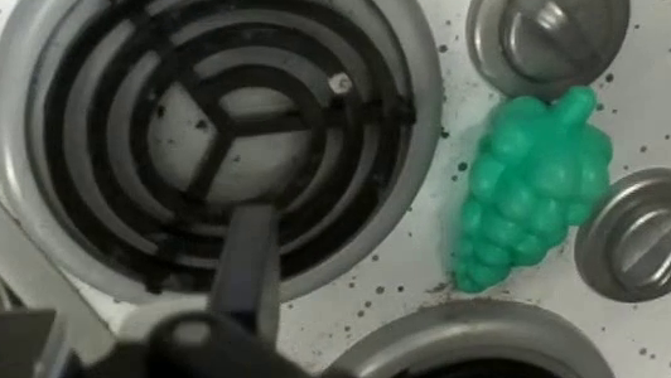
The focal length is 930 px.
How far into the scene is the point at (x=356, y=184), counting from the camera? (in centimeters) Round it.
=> 30 centimeters.
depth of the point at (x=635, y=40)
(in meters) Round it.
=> 0.31 meters.
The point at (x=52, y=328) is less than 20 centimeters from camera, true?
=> Yes.
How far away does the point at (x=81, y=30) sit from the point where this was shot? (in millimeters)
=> 263 millimeters.
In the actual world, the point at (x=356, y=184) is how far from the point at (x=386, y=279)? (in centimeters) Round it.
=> 5 centimeters.
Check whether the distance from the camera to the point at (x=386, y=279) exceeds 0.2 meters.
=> Yes.
